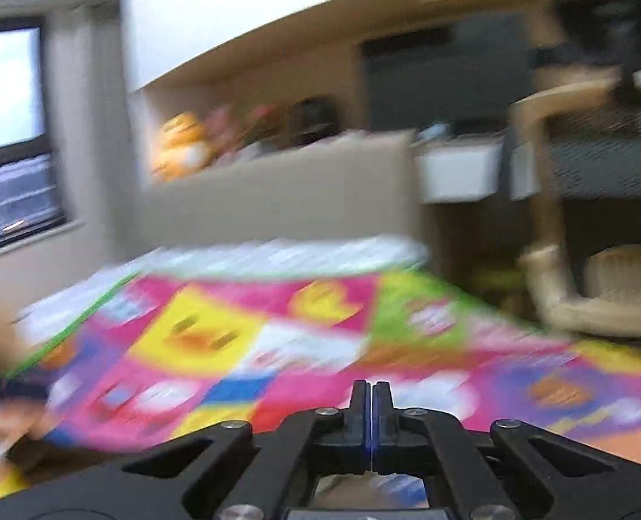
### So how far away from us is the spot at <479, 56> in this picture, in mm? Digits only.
1388

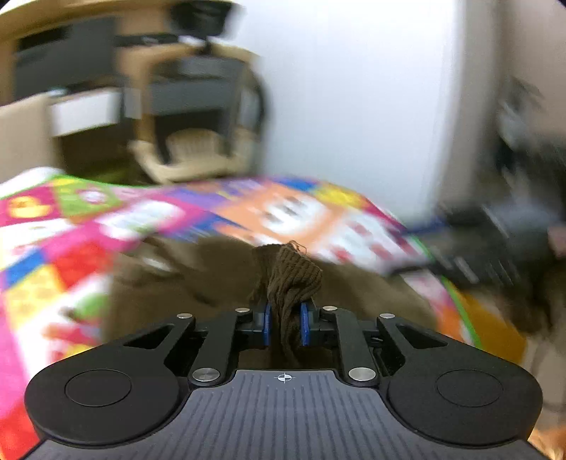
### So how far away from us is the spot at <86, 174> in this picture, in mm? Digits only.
1133

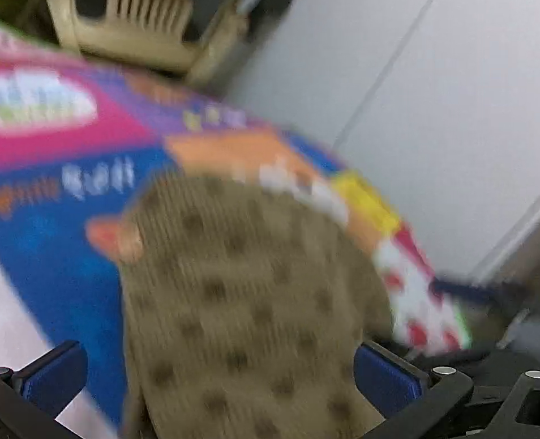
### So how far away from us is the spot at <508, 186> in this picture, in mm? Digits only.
587

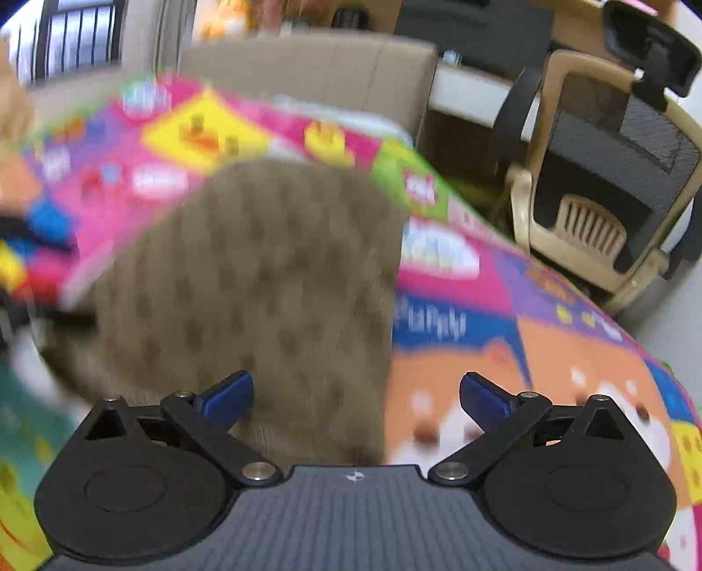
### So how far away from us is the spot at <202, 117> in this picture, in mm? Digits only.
503

